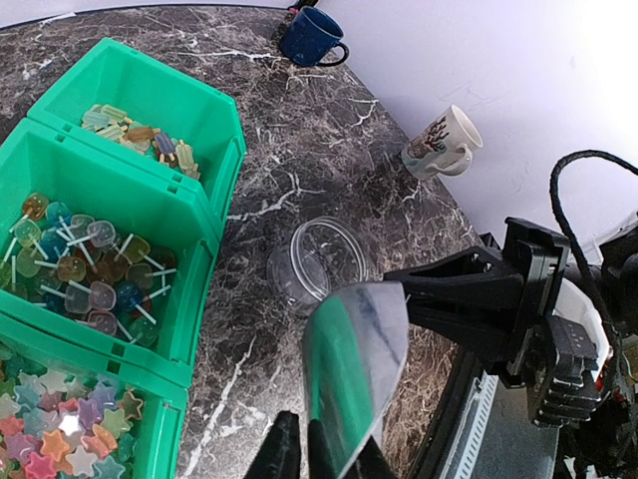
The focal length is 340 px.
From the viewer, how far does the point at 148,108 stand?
29.2 centimetres

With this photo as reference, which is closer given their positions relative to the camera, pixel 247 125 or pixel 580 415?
pixel 580 415

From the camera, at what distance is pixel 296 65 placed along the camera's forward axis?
55.2cm

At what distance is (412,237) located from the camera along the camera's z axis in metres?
0.523

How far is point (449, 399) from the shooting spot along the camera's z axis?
41.1 cm

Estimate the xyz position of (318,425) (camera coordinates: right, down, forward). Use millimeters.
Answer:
(2, 47, 78)

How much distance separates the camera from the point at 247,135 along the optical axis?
0.401m

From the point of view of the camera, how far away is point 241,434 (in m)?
0.246

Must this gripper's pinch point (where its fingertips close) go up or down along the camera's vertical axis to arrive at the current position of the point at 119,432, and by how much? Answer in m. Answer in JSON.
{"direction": "down", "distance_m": 0.074}

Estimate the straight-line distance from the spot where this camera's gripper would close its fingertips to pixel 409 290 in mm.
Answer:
111

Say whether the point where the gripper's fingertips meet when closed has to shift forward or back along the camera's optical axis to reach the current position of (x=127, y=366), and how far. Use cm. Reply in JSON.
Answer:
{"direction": "forward", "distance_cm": 6.2}

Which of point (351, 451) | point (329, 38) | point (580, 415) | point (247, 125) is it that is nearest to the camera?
point (351, 451)

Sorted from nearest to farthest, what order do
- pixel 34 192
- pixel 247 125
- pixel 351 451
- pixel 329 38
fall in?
pixel 351 451, pixel 34 192, pixel 247 125, pixel 329 38

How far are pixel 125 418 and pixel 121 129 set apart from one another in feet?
0.828

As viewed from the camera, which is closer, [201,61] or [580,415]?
[580,415]

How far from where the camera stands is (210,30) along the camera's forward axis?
1.494ft

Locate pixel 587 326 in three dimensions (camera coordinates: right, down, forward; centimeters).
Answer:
(13.0, 4.0, 12.0)

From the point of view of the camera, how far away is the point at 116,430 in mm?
179

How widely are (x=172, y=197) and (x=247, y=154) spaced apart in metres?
0.187

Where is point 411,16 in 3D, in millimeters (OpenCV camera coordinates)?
(223, -497, 626)

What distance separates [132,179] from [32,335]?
118 mm

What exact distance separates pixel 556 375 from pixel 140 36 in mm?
523

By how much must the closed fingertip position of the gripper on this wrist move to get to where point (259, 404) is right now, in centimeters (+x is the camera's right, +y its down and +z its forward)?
(-4.6, 8.6, 17.5)

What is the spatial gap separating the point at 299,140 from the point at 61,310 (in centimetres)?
36.2

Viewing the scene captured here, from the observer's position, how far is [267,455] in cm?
6.4

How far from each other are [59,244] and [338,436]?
246 mm
